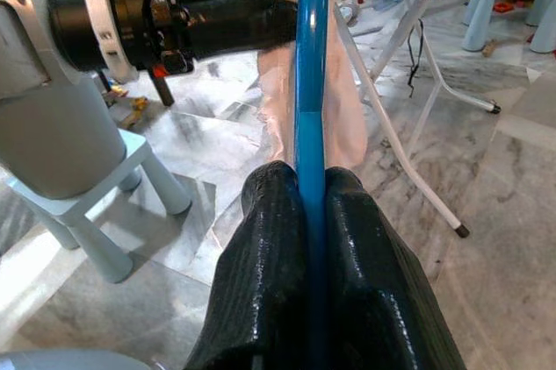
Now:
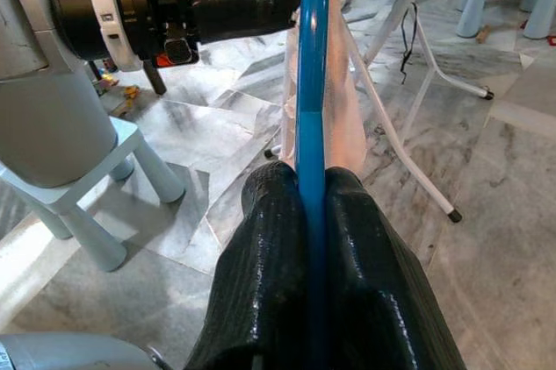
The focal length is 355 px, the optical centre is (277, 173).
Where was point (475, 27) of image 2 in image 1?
[481, 41]
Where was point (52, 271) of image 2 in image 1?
[59, 281]
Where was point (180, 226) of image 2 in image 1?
[186, 238]
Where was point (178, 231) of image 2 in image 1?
[184, 243]
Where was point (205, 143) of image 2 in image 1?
[212, 155]
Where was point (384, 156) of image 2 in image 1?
[390, 170]
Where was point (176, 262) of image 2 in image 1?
[182, 274]
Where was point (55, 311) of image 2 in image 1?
[61, 322]
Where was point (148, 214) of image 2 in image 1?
[155, 225]
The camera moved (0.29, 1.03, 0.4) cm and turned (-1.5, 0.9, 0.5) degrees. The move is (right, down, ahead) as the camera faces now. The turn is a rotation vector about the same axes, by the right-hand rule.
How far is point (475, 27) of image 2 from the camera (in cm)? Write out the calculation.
In image 1: (481, 41)
Lens distortion: small
Without the rotation = (481, 41) rotated by (1.5, -0.9, -0.5) degrees = (474, 30)
Parallax in y = 30 - 27 = 3 px, too small to triangulate
Depth by eye ~ 150.8 cm
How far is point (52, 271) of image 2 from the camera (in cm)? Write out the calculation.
In image 1: (59, 281)
Lens distortion: small
Without the rotation = (59, 281) rotated by (1.5, -0.9, -0.5) degrees = (54, 274)
Parallax in y = 274 - 271 = 3 px, too small to triangulate
Depth by eye ~ 106.9 cm
